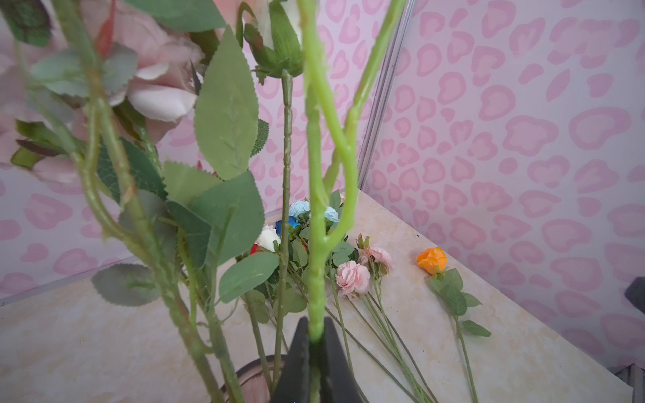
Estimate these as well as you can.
* **closest between the point at (475, 135) and the point at (532, 344):** the point at (532, 344)
* **closest between the point at (492, 356) and the point at (429, 232):** the point at (492, 356)
* **the point at (565, 342) depth value:** 45.8 centimeters
* **the point at (108, 152) z distance from camera:** 8.3 centimeters
* **Euclidean the point at (532, 344)–the point at (472, 379):** 18.3 centimeters
* **the point at (472, 379) camera distance:** 37.5 centimeters
